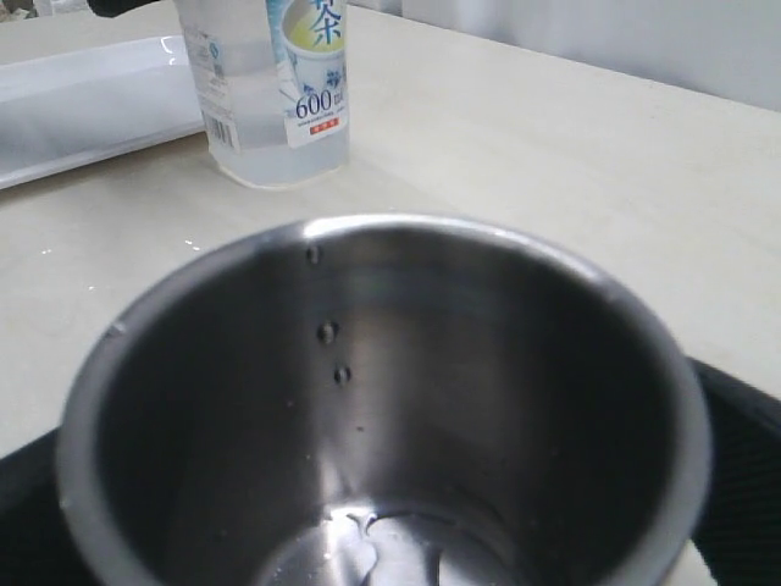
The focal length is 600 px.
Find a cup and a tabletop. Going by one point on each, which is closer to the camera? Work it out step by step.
Cup: pixel (220, 365), depth ≈ 9.6 cm
Tabletop: pixel (184, 244), depth ≈ 24.6 cm
Comparison: 9.6 < 24.6
Closer: cup
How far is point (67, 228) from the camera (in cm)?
25.6
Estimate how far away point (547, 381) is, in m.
0.103
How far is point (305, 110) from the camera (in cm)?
27.0
